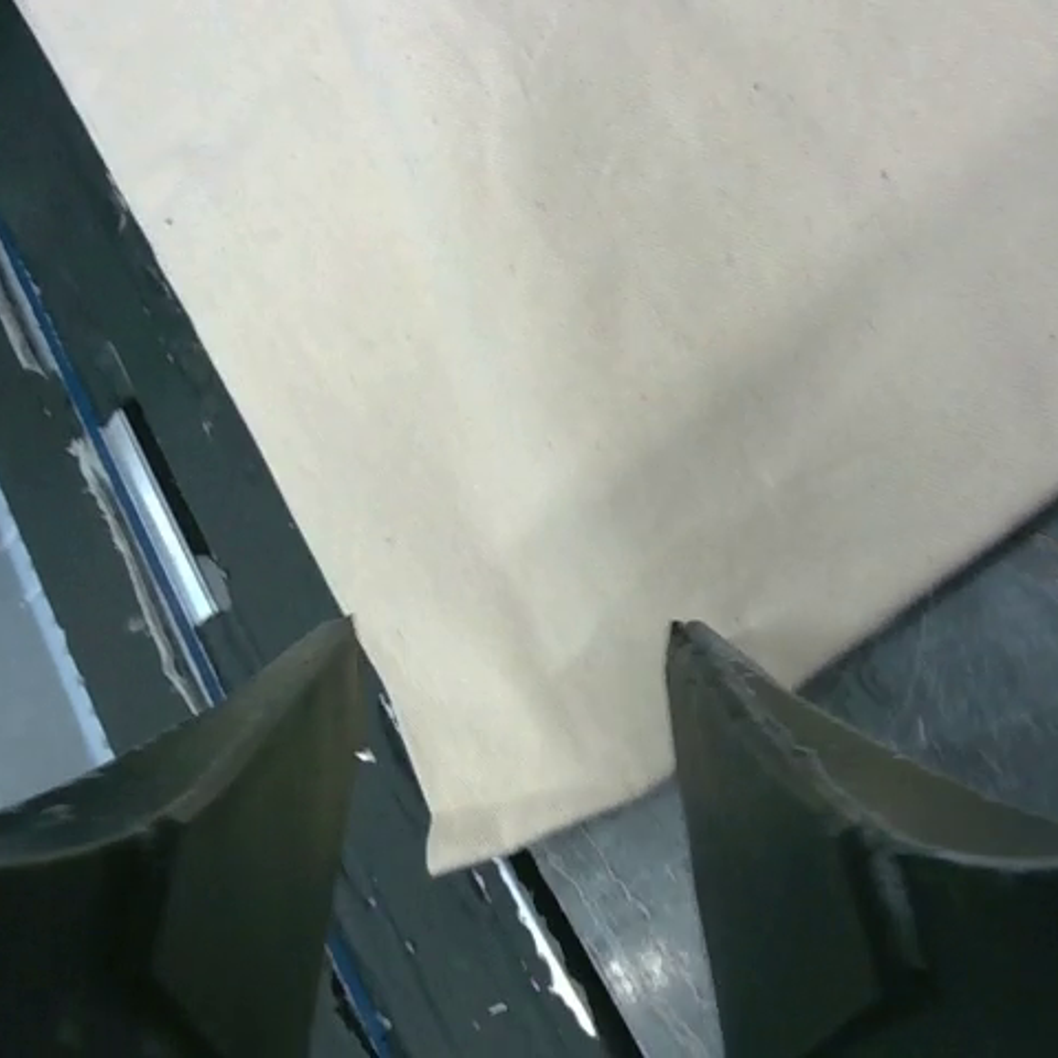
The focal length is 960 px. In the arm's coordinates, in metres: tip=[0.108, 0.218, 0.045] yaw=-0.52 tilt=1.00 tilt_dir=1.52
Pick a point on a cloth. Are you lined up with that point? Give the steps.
Cloth: at (693, 292)
Where the gripper would land, going straight down: (624, 615)
Gap right in the image ~ 0.014 m
Gap up in the image ~ 0.058 m
Image right, in the arm's axes = (cos(yaw), sin(yaw)) = (cos(-0.52), sin(-0.52)) = (0.868, -0.497)
Image up, in the arm's axes = (-sin(yaw), cos(yaw)) = (0.497, 0.868)
Move = gap right * image right + gap up * image up = 0.014 * (0.868, -0.497) + 0.058 * (0.497, 0.868) = (0.041, 0.043) m
New position = tip + move = (0.108, 0.218) + (0.041, 0.043) = (0.149, 0.261) m
Distance to move = sqrt(0.041**2 + 0.043**2) = 0.059 m
Lined up (within 0.02 m)? 0.059 >= 0.02, so no
